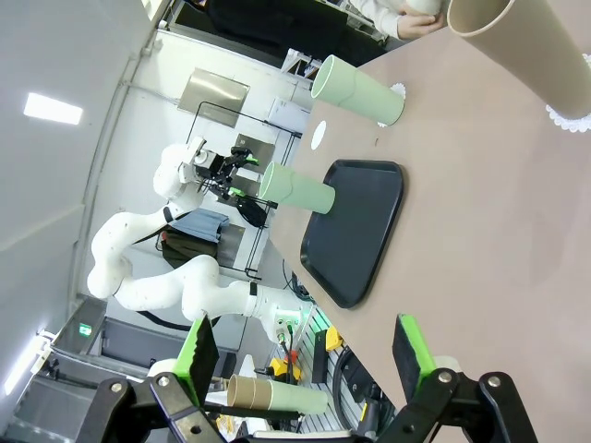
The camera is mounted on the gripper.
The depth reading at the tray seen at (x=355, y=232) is 24.3 inches.
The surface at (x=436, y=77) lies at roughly 19.4 inches from the camera.
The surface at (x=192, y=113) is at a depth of 157.5 inches.
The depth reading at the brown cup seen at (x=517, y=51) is 7.6 inches.
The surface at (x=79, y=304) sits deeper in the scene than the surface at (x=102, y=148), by 24.0 inches.
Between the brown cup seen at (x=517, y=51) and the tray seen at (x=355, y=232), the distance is 17.7 inches.
